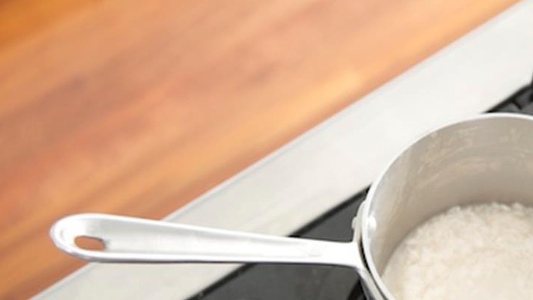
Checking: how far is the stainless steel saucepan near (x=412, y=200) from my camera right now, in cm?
100.2
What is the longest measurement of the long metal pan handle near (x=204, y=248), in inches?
7.1
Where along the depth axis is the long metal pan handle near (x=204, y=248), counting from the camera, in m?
0.908
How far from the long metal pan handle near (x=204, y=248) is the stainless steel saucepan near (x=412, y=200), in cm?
15.5
